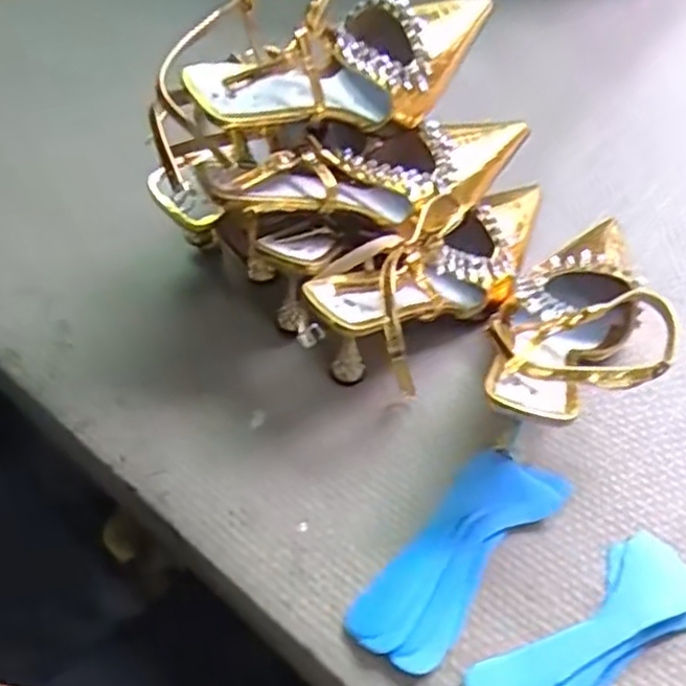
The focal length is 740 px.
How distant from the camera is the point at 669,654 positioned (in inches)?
16.67

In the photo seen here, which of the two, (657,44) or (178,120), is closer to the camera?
(178,120)

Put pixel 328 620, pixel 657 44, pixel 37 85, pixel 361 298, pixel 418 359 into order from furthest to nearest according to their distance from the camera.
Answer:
1. pixel 37 85
2. pixel 657 44
3. pixel 418 359
4. pixel 361 298
5. pixel 328 620

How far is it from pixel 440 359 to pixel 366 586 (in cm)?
19.1

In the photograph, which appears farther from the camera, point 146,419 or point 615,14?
point 615,14

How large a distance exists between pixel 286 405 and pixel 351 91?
10.37 inches

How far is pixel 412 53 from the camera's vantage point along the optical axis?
55.4 cm

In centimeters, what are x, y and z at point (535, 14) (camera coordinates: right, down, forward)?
(19.3, -32.8, 78.1)

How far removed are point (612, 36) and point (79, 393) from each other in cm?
64.0

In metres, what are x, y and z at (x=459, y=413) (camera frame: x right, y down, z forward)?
(0.082, 0.051, 0.526)

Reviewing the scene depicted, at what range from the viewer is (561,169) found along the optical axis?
660 mm

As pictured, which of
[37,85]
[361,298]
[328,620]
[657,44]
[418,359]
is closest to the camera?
[328,620]

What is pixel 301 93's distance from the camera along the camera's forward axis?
20.75 inches

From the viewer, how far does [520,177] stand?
0.64m

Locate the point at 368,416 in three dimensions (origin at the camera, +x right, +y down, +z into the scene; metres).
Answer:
(0.018, 0.053, 0.531)

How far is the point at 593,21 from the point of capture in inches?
31.95

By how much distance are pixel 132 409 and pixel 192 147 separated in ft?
0.64

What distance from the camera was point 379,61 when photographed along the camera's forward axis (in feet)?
1.75

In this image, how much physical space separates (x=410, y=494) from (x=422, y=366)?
0.11 meters

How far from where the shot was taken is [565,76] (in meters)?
0.72

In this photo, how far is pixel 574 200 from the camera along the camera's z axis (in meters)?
0.65

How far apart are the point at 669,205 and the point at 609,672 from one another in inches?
16.43

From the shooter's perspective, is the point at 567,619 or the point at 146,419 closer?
the point at 567,619
